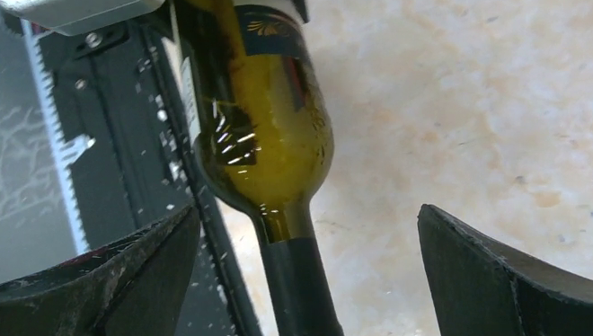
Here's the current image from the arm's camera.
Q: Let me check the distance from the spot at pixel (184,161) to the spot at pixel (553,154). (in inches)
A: 13.6 in.
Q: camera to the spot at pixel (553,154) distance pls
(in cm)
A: 32.7 cm.
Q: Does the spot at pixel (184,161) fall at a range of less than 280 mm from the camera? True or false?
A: False.
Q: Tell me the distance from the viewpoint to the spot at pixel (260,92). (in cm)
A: 18.8 cm.
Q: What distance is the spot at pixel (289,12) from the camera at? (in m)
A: 0.215 m.
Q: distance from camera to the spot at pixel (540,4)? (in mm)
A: 349 mm.
